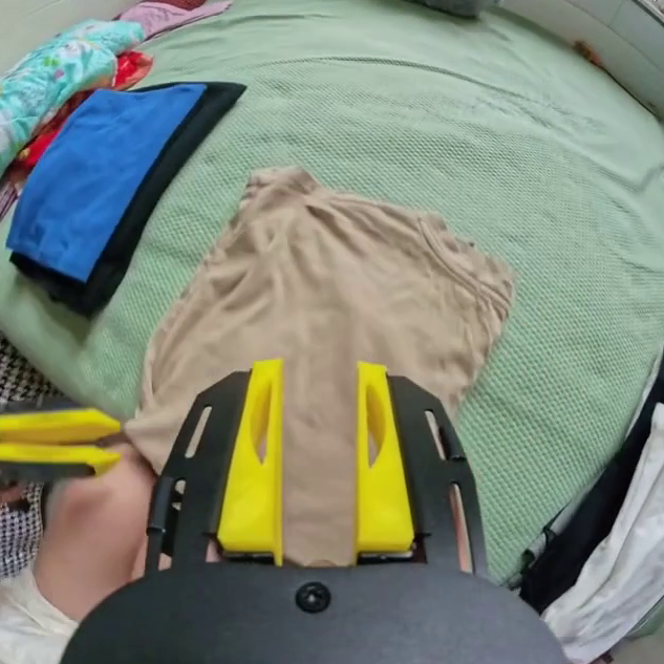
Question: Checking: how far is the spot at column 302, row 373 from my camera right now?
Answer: Looks like 9.7 in.

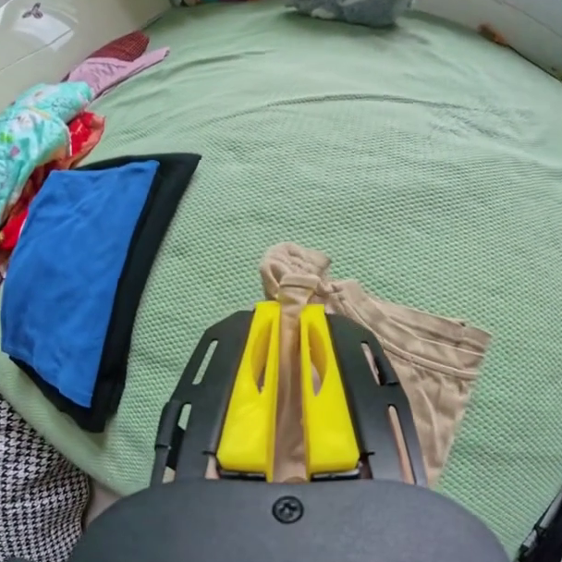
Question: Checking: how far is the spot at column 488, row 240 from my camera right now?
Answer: Looks like 9.5 in.

